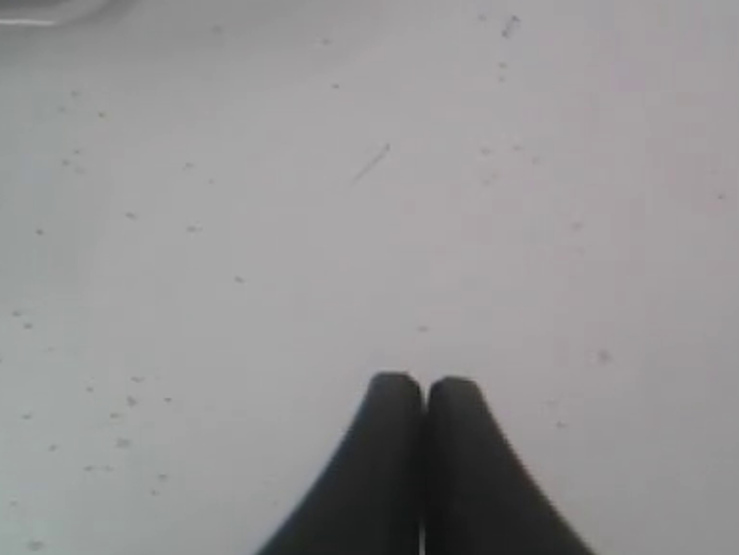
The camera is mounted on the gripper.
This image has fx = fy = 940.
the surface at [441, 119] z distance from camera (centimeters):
32.7
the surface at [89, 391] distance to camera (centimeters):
33.8
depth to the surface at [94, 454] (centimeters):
33.6
